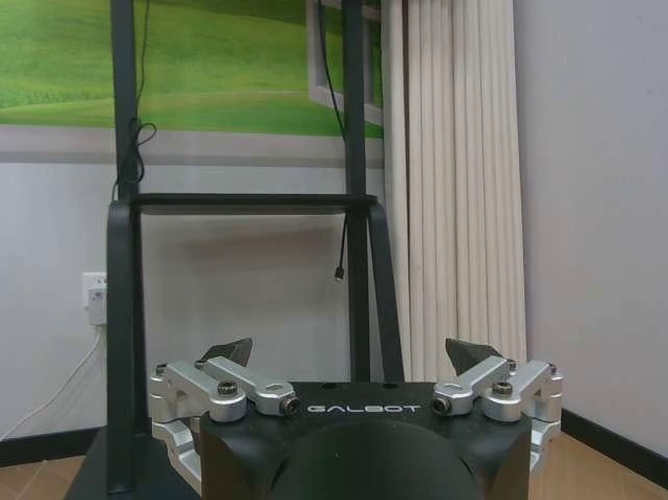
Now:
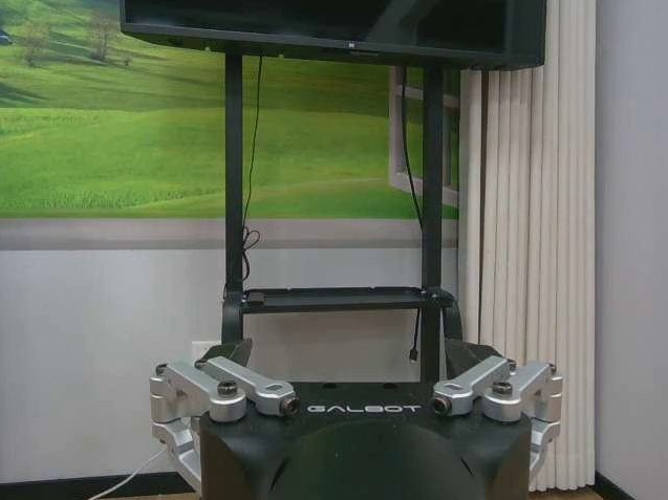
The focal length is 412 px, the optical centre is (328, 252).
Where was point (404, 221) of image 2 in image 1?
[326, 139]
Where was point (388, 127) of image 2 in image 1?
[306, 36]
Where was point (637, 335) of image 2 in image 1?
[563, 244]
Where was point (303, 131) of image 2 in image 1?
[211, 34]
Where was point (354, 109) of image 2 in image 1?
[268, 14]
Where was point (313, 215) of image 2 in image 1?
[224, 129]
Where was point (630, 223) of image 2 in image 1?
[552, 131]
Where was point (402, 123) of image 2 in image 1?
[320, 33]
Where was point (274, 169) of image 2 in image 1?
[177, 74]
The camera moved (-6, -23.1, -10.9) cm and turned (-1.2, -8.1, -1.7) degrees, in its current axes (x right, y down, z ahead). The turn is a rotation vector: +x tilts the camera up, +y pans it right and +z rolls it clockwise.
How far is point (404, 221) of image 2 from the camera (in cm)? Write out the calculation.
Same point in image 1: (326, 139)
Lens distortion: small
Corrected for the turn = (326, 139) rotated by (1.2, 8.1, 1.7) degrees = (388, 129)
Parallax in y = 129 - 221 = -92 px
Pixels from centre = 129 - 252 = -123 px
Depth = (focal length * move down - pixels from centre * move ahead) / parallax = (412 * (-23.1) - (-123) * (-10.9)) / (-92) = (-9517.2 - 1340.7) / (-92) = -10857.9 / (-92) = 118.0 cm
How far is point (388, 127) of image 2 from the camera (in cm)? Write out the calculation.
Same point in image 1: (306, 36)
Lens distortion: small
Corrected for the turn = (306, 36) rotated by (1.2, 8.1, 1.7) degrees = (371, 24)
Parallax in y = 24 - 127 = -103 px
Pixels from centre = 24 - 252 = -228 px
Depth = (focal length * move down - pixels from centre * move ahead) / parallax = (412 * (-23.1) - (-228) * (-10.9)) / (-103) = (-9517.2 - 2485.2) / (-103) = -12002.4 / (-103) = 116.5 cm
